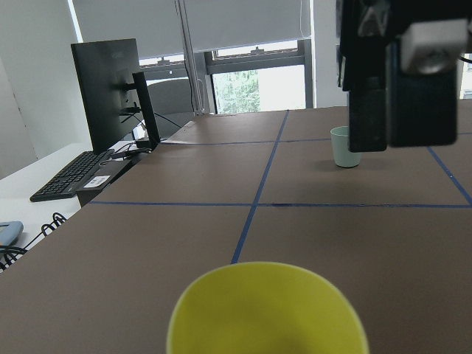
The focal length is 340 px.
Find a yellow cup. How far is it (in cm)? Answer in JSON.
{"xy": [253, 307], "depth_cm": 16.1}
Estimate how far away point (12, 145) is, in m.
2.073
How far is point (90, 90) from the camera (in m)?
0.941
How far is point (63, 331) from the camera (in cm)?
44.4
